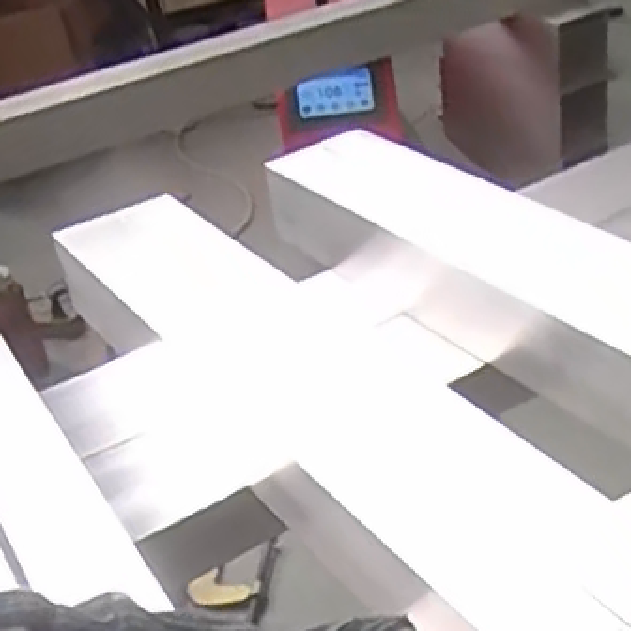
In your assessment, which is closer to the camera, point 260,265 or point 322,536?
point 322,536

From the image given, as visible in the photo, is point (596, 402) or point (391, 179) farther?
point (391, 179)

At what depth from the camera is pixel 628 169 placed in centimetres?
94.3

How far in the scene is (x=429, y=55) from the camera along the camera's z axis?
96.55 inches

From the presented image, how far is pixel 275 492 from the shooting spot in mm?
678

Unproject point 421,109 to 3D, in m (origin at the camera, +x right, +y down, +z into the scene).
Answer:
(0.256, -0.492, 2.606)

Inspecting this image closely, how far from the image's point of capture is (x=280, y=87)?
225.6 centimetres

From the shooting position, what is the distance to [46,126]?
193.5cm

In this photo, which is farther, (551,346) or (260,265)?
(260,265)

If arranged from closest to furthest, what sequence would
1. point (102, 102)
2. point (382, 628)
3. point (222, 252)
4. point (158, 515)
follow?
point (382, 628)
point (158, 515)
point (222, 252)
point (102, 102)

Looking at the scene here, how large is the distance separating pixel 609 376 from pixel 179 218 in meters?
0.361

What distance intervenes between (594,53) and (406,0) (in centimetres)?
39.9

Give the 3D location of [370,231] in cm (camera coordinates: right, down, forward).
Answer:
(4.6, -6.9, 89.7)

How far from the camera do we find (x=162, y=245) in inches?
34.03

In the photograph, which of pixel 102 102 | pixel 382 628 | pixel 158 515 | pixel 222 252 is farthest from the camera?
pixel 102 102

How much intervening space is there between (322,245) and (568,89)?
1.476 meters

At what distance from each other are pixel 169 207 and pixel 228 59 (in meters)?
1.284

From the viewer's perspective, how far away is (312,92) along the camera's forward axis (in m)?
2.275

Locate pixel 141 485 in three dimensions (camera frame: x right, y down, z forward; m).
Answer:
(-0.111, 0.109, 0.695)

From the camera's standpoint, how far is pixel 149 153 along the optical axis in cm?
223.2

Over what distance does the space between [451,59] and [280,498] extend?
6.344 ft

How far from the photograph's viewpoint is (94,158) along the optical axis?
210.4 centimetres

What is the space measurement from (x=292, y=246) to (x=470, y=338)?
18.4 centimetres
